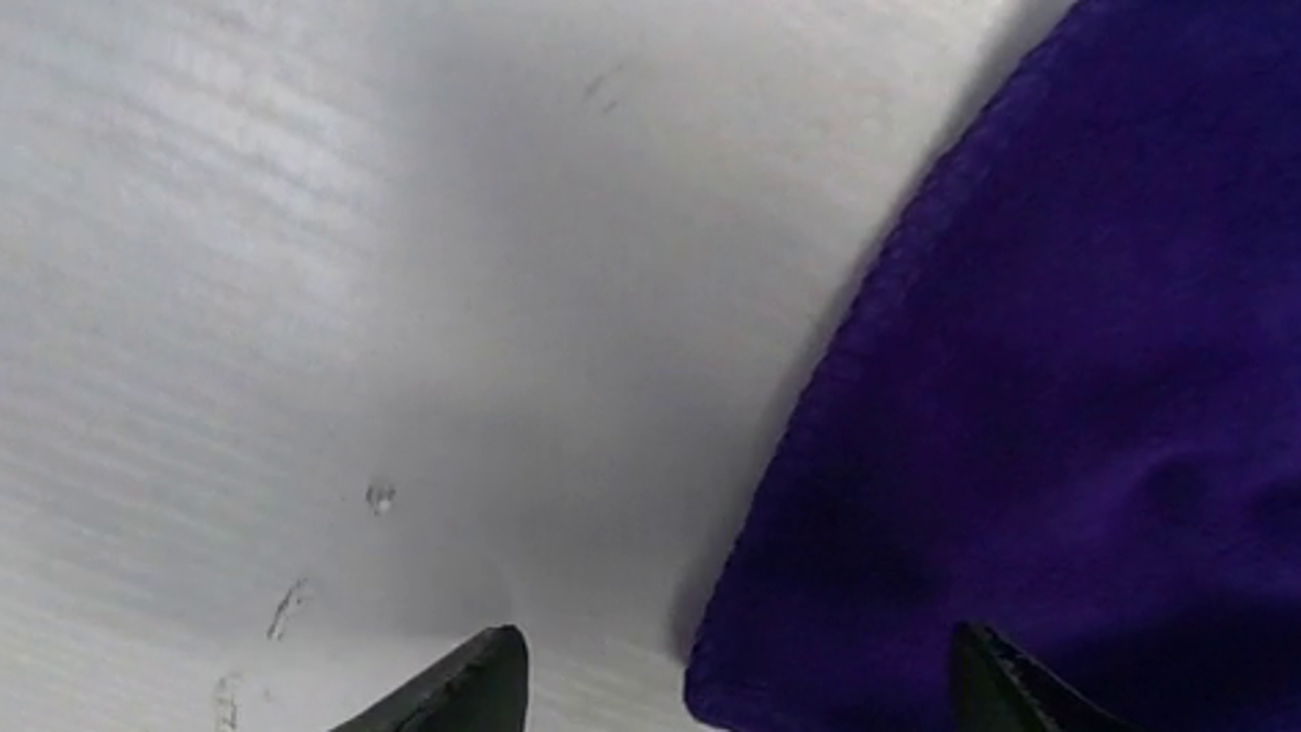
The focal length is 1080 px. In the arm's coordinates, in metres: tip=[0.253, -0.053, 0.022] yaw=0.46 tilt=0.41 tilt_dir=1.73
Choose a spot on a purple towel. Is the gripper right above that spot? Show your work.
Purple towel: at (1236, 381)
Going straight down, the gripper lands at: (734, 605)
Offset right in the image: about 0.072 m
Offset up in the image: about 0.031 m
Image right, in the arm's axes = (cos(yaw), sin(yaw)) = (cos(0.46), sin(0.46)) = (0.896, 0.444)
Image up, in the arm's axes = (-sin(yaw), cos(yaw)) = (-0.444, 0.896)
Move = offset right * image right + offset up * image up = 0.072 * (0.896, 0.444) + 0.031 * (-0.444, 0.896) = (0.051, 0.060) m
Goal = tip + move = (0.253, -0.053) + (0.051, 0.060) = (0.304, 0.007) m
Length of the move = sqrt(0.051^2 + 0.060^2) = 0.079 m
Lined up (within 0.02 m)? 0.079 >= 0.02, so no
